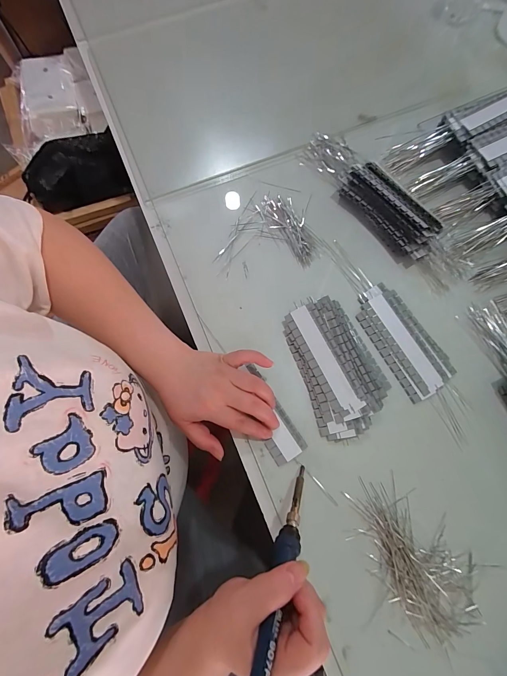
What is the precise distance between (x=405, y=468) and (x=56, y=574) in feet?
1.099

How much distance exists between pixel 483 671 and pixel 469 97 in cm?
72.5

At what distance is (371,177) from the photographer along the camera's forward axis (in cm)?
40.6

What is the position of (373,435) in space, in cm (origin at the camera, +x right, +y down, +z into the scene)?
(14.0, 11.4, 35.7)

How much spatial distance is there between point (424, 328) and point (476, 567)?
26.1 centimetres

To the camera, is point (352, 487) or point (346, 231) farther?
point (346, 231)

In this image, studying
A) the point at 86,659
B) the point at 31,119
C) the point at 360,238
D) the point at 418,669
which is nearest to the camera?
the point at 86,659

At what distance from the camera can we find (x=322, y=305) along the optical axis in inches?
15.00

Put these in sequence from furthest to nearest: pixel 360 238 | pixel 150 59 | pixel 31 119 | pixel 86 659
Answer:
pixel 31 119 > pixel 150 59 > pixel 360 238 > pixel 86 659

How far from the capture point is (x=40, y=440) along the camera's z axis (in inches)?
8.35

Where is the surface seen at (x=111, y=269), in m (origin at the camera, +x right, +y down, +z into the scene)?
(-0.162, -0.078, 0.350)

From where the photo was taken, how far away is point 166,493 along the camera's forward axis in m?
0.286

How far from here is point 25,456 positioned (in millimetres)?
203

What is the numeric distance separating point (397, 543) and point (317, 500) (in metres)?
0.088

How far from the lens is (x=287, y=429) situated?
1.171ft

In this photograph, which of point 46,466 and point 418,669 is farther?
point 418,669

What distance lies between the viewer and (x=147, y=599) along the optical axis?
23.4 cm

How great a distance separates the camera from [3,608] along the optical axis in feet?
0.570

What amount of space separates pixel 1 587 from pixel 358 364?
1.133 ft

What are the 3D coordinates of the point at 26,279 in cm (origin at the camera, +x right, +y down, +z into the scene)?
(-20.7, -5.3, 27.9)

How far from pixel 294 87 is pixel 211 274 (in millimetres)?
595

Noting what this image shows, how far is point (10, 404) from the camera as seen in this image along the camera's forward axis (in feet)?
0.668

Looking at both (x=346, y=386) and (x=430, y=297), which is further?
(x=430, y=297)
